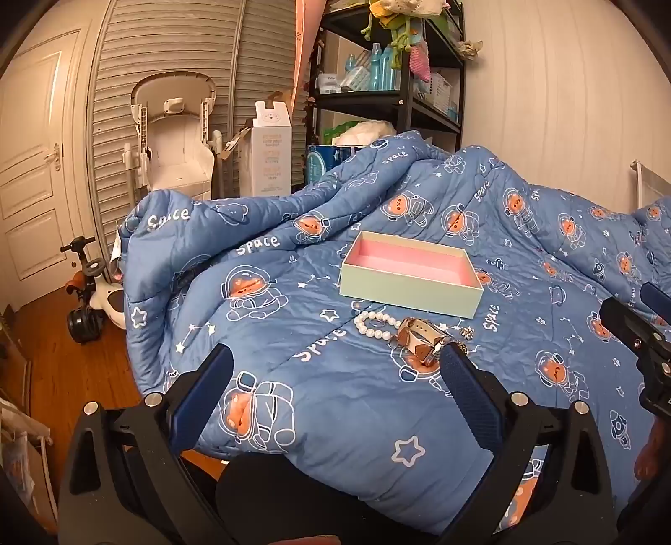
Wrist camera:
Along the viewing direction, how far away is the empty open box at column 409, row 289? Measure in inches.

Approx. 13.0 in

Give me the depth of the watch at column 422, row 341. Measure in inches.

Approx. 9.9 in

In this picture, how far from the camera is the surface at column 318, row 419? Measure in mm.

Approx. 183 mm

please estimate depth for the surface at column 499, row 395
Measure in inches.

Approx. 2.5 in

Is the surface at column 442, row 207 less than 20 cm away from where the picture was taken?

No

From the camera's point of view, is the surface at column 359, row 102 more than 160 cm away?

No

